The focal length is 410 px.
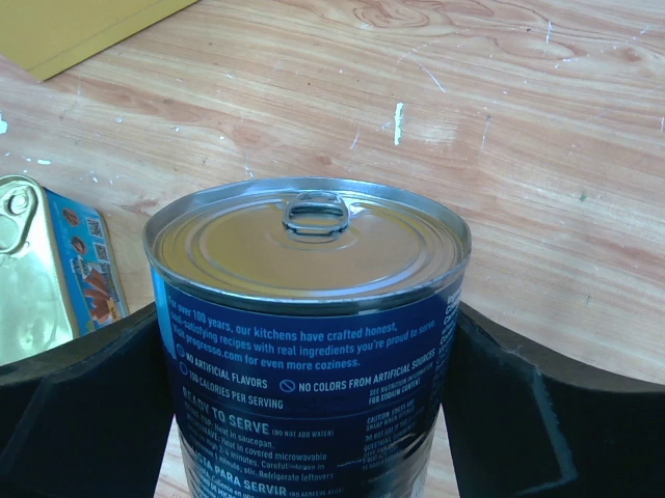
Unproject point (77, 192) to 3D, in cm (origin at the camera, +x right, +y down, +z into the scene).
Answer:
(-15.4, -3.3, 24.5)

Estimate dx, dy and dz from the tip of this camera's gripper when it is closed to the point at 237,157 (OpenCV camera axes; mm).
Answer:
(-48, -72, 89)

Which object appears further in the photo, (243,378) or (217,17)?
(217,17)

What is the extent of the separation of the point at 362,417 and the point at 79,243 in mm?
186

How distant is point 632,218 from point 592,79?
0.268ft

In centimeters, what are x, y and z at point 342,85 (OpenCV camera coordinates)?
(0.8, -9.6, 24.0)

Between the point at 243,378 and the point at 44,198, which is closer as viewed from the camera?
the point at 243,378

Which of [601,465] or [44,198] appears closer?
[601,465]

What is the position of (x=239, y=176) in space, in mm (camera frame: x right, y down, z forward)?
(-53, -41, 236)

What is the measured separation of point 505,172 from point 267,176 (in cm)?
13.3

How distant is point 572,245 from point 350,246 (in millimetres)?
163

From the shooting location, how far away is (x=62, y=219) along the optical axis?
20.2cm

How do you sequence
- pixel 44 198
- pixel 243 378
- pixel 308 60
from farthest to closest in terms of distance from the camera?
pixel 308 60 > pixel 44 198 > pixel 243 378

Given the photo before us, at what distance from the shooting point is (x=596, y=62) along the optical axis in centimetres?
22.7

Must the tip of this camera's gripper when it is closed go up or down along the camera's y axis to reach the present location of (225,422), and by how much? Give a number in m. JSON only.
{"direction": "down", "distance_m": 0.019}

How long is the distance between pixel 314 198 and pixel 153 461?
8.7cm

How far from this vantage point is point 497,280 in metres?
0.213

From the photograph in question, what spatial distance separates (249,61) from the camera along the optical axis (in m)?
0.248

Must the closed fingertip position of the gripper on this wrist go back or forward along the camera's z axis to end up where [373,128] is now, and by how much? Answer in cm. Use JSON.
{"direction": "forward", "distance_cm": 8.4}

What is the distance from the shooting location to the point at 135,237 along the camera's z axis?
23.6 cm

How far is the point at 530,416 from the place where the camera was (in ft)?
0.234

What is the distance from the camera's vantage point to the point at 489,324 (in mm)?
107

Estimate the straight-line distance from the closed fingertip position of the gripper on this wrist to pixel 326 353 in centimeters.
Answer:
7.0

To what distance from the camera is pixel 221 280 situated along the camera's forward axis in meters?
0.086

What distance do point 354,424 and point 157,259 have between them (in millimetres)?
57

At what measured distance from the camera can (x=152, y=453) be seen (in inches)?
4.32

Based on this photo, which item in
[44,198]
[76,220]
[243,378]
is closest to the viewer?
[243,378]
